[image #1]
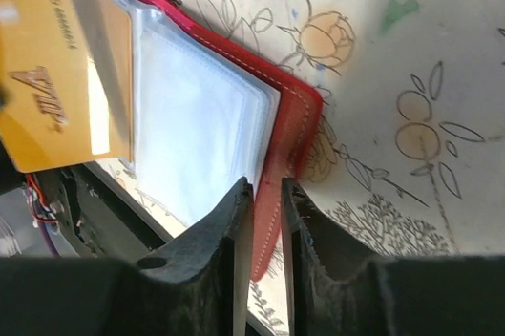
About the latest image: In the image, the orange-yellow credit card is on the left.
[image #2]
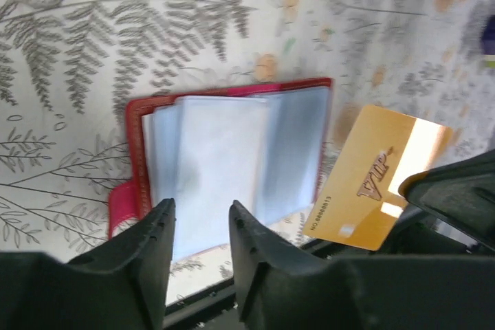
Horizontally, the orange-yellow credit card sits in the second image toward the right.
